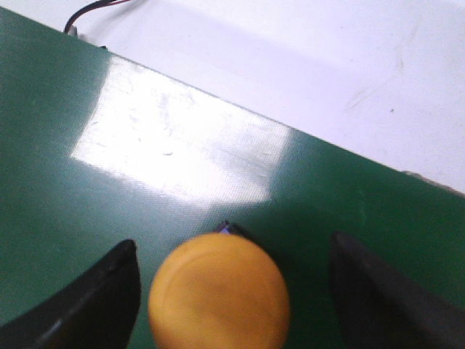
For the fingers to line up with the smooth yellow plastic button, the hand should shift 0.6 cm to the left.
